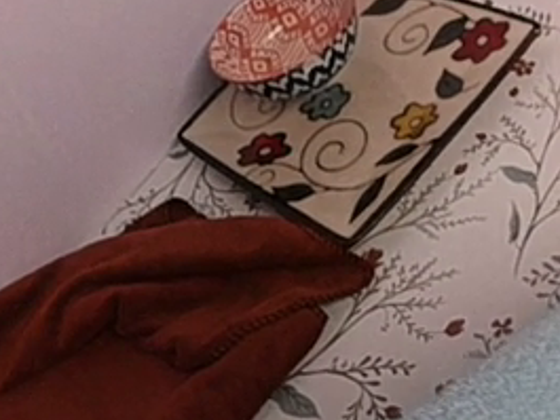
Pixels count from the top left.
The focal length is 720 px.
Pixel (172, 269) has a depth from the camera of 459 millimeters.
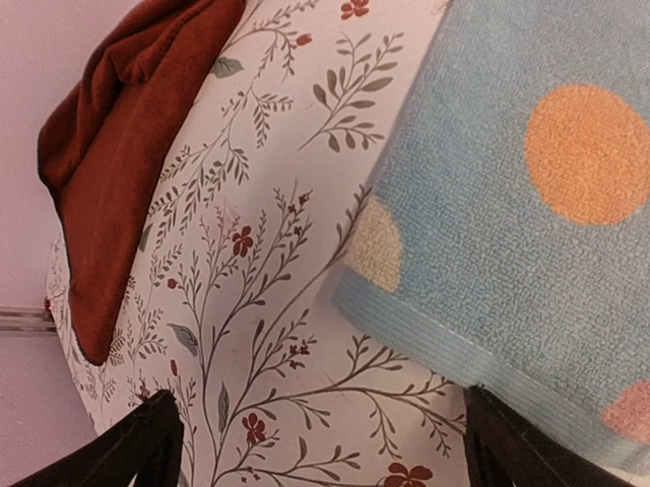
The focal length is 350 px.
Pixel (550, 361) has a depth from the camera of 79 millimeters.
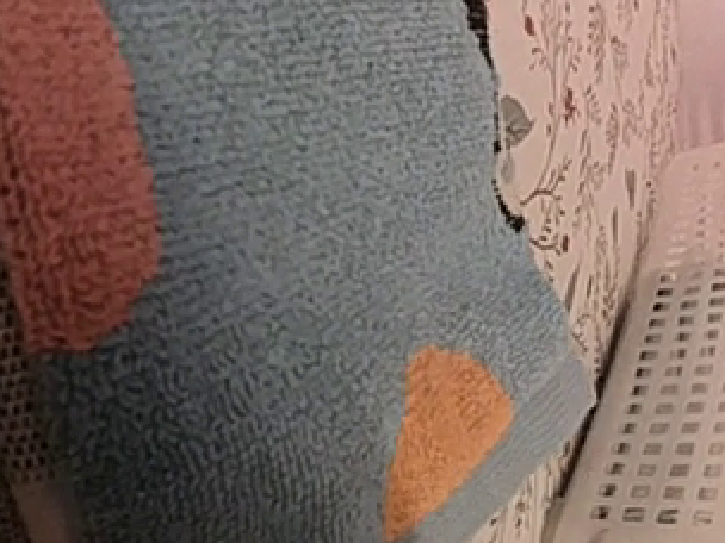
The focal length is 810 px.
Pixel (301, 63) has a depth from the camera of 104 millimeters.
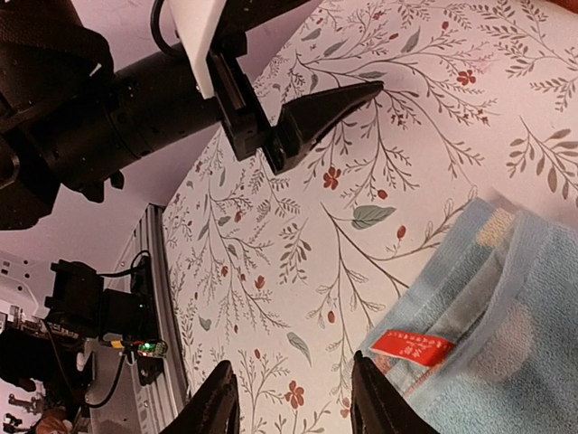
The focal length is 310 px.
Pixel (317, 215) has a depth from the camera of 233 millimeters.
